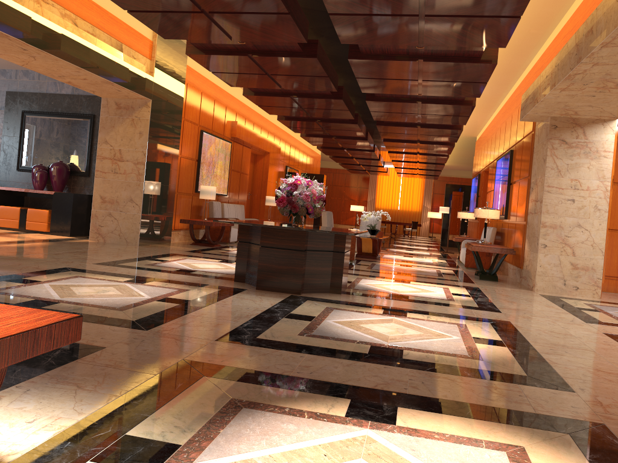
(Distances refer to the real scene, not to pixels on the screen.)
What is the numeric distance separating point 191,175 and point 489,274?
671 centimetres

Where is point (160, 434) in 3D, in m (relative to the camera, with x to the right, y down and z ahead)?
(-0.59, 0.90, 2.13)

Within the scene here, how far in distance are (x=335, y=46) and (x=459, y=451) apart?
9136 millimetres

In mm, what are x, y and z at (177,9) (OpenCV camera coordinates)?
(-1631, -2487, 6616)

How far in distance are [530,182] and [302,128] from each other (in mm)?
7459

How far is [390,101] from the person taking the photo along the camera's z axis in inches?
426

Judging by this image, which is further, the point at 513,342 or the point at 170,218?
the point at 170,218

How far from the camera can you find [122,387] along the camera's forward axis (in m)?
2.61

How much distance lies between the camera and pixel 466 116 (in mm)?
11612

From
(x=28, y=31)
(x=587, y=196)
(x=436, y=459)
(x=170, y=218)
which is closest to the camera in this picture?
(x=436, y=459)

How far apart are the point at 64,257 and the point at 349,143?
38.3 ft

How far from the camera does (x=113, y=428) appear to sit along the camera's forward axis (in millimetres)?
2150

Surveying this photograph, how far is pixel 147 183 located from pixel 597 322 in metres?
7.71

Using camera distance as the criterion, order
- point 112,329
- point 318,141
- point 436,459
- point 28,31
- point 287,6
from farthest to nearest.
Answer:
point 318,141, point 28,31, point 287,6, point 112,329, point 436,459

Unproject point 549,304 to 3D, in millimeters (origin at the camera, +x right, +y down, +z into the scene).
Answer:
(3159, 1236, 7025)

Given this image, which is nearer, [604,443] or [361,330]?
[604,443]

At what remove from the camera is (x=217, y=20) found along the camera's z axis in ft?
22.6

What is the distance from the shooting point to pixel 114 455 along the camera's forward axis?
6.32 ft

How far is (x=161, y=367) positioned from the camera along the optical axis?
2974 millimetres

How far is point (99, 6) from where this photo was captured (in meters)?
8.29

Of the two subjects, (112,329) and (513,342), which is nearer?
(112,329)

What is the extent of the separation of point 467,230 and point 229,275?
46.6 feet

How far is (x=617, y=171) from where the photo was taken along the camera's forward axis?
359 inches
